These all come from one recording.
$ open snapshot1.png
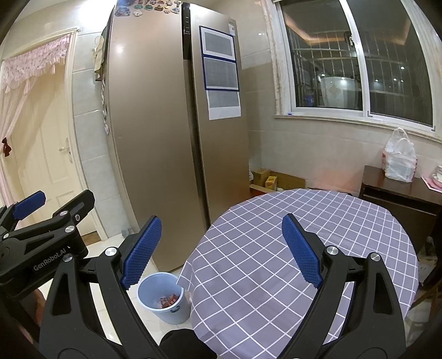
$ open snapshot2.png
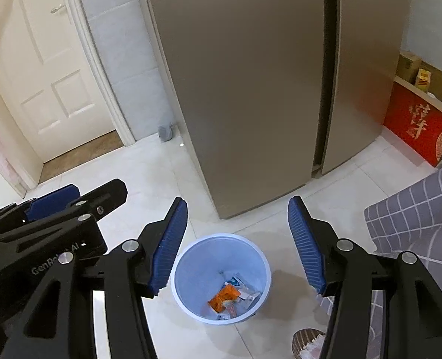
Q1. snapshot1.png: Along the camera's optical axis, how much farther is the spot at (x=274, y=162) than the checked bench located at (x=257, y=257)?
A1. 1.237m.

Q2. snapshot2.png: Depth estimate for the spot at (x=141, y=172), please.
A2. 1.167m.

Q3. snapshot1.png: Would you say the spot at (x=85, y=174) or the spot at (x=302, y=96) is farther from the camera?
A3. The spot at (x=302, y=96).

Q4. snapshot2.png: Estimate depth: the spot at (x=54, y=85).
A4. 1.093m.

